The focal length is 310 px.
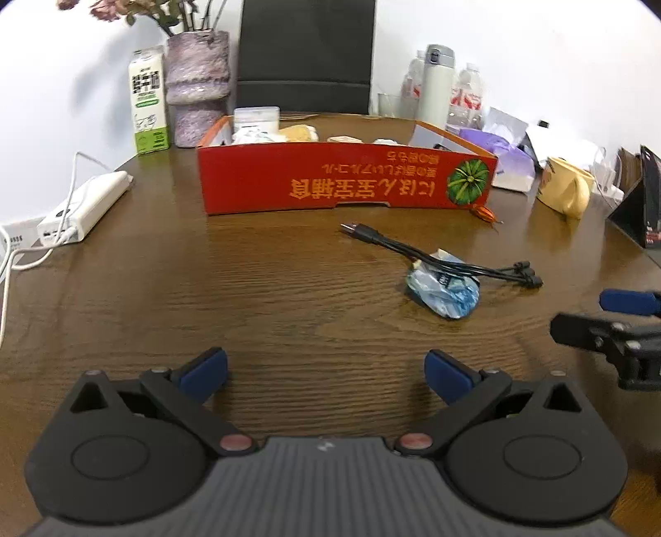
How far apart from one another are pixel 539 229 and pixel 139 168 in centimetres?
62.4

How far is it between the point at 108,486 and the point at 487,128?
64.2 centimetres

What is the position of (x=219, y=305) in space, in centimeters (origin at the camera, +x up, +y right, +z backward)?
(-1.9, -7.0, -19.2)

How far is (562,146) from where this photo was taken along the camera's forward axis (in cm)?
61.6

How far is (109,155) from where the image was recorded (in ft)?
1.958

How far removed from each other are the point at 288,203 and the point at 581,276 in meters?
0.322

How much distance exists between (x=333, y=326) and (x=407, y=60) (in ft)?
2.213

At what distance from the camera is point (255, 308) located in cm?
19.2

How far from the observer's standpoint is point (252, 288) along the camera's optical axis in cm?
20.7

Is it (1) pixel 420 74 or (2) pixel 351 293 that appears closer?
(2) pixel 351 293

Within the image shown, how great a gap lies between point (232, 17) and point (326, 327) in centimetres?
67.7

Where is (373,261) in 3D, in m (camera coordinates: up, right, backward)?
(0.012, 0.037, -0.242)

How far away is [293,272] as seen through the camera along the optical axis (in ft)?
0.736

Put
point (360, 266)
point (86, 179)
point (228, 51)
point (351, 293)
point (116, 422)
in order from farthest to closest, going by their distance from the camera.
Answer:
point (86, 179) → point (228, 51) → point (360, 266) → point (351, 293) → point (116, 422)

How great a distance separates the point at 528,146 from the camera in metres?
0.629

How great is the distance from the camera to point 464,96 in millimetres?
583

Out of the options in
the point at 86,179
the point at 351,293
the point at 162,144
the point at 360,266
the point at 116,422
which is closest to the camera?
the point at 116,422

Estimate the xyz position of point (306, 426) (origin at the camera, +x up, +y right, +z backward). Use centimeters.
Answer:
(-7.0, -0.9, -13.1)

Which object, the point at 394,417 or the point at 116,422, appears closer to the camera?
the point at 116,422

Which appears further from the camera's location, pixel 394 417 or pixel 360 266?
pixel 360 266

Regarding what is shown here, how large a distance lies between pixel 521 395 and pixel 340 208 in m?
0.266

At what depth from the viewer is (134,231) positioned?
0.266 metres

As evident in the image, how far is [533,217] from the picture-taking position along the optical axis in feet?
1.174
